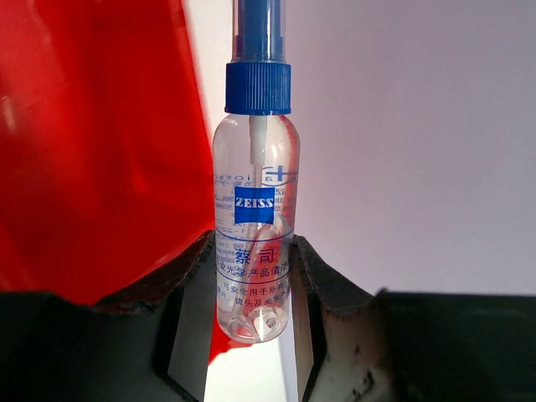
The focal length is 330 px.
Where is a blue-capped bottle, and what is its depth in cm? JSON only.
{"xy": [255, 148], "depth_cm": 10.8}
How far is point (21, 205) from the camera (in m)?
0.188
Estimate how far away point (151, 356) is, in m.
0.062
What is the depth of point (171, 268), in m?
0.100
